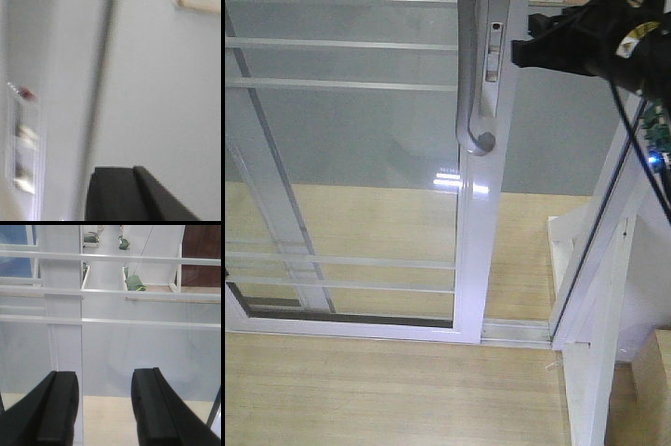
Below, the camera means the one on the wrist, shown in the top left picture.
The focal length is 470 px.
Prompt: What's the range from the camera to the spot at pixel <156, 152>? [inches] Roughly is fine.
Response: 60 inches.

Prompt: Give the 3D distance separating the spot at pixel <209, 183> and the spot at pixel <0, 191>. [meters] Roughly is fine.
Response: 1.18 meters.

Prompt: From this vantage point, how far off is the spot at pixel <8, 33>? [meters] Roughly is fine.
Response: 0.25 meters.

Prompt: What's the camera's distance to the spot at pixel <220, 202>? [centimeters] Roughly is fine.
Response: 139 centimeters.

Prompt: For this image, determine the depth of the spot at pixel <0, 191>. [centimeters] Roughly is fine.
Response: 32 centimeters.

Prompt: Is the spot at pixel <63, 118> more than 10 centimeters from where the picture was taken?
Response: Yes.

